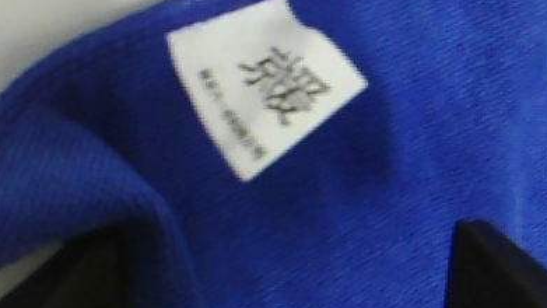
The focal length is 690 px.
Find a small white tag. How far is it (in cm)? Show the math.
Pixel: (262, 74)
Edge pixels: (198, 115), (311, 28)
Apparent size = sqrt((311 - 198)^2 + (115 - 28)^2) = 143 px
Physical size: about 2.5 cm
Depth = focal length * physical size / apparent size = 690 * 2.5 / 143 = 12.1 cm
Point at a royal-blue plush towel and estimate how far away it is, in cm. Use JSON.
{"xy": [535, 31], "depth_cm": 15.6}
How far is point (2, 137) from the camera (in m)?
0.110
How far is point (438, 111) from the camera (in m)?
0.148
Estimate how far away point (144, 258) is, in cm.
12.0
